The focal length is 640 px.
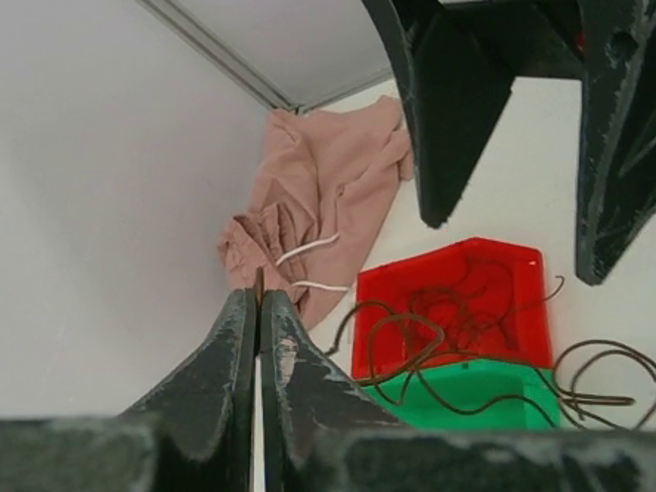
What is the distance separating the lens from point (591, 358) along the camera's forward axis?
58.7 cm

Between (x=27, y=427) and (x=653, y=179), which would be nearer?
(x=27, y=427)

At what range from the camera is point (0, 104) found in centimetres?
72.9

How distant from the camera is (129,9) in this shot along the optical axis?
909mm

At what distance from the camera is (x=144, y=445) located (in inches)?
1.30

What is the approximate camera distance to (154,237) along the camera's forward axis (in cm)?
87.2

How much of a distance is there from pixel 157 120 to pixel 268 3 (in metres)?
0.24

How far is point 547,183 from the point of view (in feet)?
2.27

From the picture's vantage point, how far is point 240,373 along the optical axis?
0.10 metres

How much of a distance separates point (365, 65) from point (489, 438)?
103.7 centimetres

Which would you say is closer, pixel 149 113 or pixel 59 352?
pixel 59 352

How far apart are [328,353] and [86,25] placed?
1.815ft

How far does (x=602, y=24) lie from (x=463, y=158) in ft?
0.33

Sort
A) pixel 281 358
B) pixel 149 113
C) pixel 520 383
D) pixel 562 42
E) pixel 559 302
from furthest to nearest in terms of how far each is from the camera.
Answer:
pixel 149 113 > pixel 559 302 > pixel 520 383 > pixel 562 42 > pixel 281 358

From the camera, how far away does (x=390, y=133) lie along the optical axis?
2.777 feet

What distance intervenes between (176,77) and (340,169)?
30.2cm

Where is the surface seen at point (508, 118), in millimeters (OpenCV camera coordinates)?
(209, -149, 763)

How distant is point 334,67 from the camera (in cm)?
103.9

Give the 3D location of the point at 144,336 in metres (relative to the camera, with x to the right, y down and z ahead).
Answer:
(-0.243, 0.118, 0.826)

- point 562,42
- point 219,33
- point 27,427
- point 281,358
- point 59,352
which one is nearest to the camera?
point 27,427

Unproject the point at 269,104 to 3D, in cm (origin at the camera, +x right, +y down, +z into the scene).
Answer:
(-10.5, -25.0, 111.1)

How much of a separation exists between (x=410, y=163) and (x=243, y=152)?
339 millimetres

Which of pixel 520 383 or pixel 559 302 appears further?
pixel 559 302
